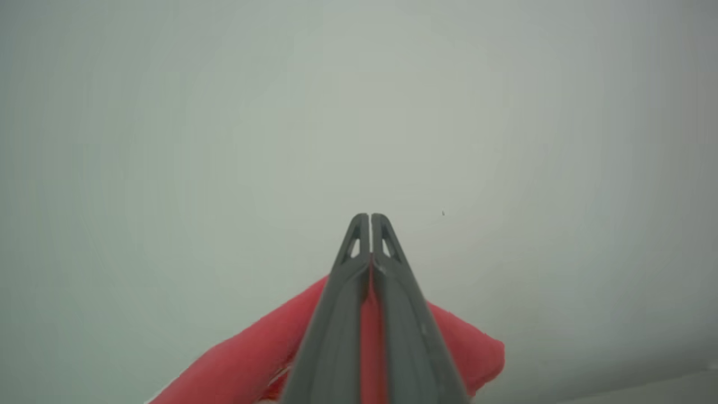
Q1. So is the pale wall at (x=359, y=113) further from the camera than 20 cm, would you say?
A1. yes

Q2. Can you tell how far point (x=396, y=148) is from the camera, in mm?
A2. That's 373 mm.

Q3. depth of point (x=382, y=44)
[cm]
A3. Depth: 34.2 cm.

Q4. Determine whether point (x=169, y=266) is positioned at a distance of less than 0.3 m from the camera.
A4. no

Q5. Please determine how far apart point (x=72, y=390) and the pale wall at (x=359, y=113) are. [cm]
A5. I get 76.9 cm.

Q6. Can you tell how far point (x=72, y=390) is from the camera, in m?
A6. Estimated at 0.487 m.

